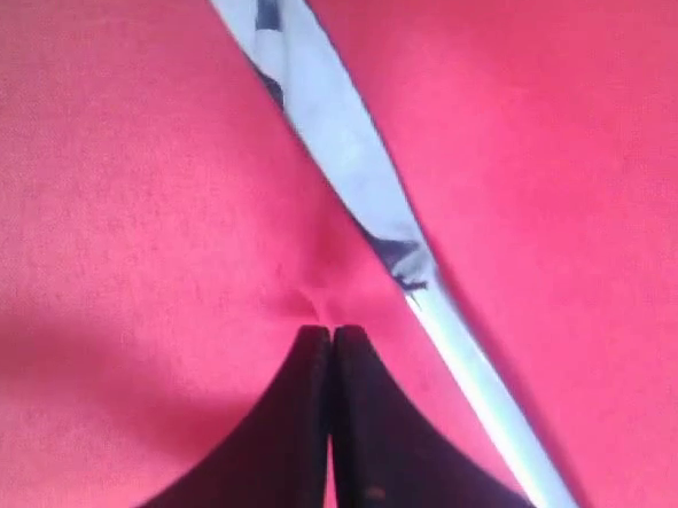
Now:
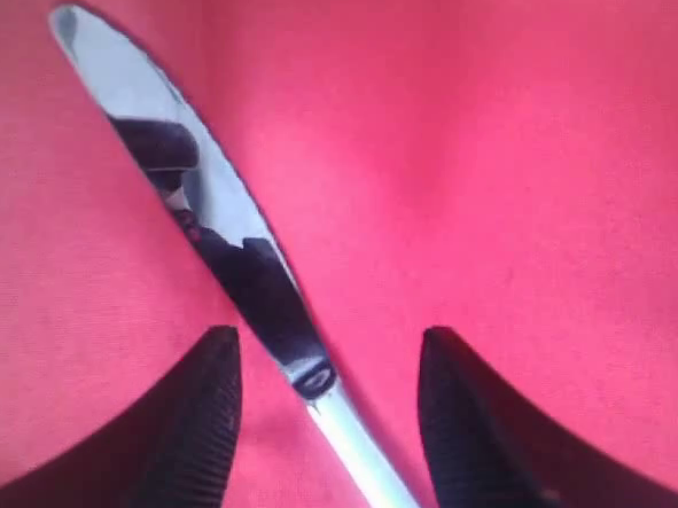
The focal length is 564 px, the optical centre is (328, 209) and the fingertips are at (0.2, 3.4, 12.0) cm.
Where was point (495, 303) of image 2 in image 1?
[607, 197]
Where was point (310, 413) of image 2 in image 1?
[408, 304]
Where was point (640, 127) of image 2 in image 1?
out of view
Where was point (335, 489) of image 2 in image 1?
[432, 379]
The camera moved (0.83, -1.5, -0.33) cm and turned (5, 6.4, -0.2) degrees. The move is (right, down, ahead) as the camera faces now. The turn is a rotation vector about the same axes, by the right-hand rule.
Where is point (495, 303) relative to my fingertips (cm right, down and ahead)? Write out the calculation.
Same point in image 1: (607, 197)
Lens distortion: small
Corrected for the turn = (607, 197) rotated by (-5, -6.4, 0.2) degrees = (533, 247)
Disparity in y = 247 - 303 = -56 px
Pixels from centre = 247 - 209 = 38 px
Depth = (focal length * move down - pixels from centre * move ahead) / disparity = (564 * (-1.5) - 38 * (-0.33)) / (-56) = (-846 - (-12.54)) / (-56) = -833.46 / (-56) = 14.9 cm
Right of the camera = (x - centre x) * depth / focal length = (495 - 328) * 14.9 / 564 = 4.4 cm
Down from the camera = (y - centre y) * depth / focal length = (303 - 209) * 14.9 / 564 = 2.5 cm
Offset = (right, down, depth) - fingertips = (4.4, 2.5, 14.9) - (0.2, 3.4, 12.0) = (4.2, -0.9, 2.9) cm
Would closing now pinch that exact spot? no
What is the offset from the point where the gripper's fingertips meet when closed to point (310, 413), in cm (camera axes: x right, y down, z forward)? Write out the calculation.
Same point in image 1: (408, 304)
Lens distortion: small
Corrected for the turn = (408, 304) rotated by (-5, -6.4, 0.2) degrees = (345, 355)
Disparity in y = 355 - 413 = -58 px
Pixels from centre = 355 - 209 = 146 px
Depth = (focal length * move down - pixels from centre * move ahead) / disparity = (564 * (-1.5) - 146 * (-0.33)) / (-58) = (-846 - (-48.18)) / (-58) = -797.82 / (-58) = 13.8 cm
Right of the camera = (x - centre x) * depth / focal length = (310 - 328) * 13.8 / 564 = -0.4 cm
Down from the camera = (y - centre y) * depth / focal length = (413 - 209) * 13.8 / 564 = 5.0 cm
Offset = (right, down, depth) - fingertips = (-0.4, 5.0, 13.8) - (0.2, 3.4, 12.0) = (-0.6, 1.6, 1.8) cm
Would closing now pinch that exact spot? no
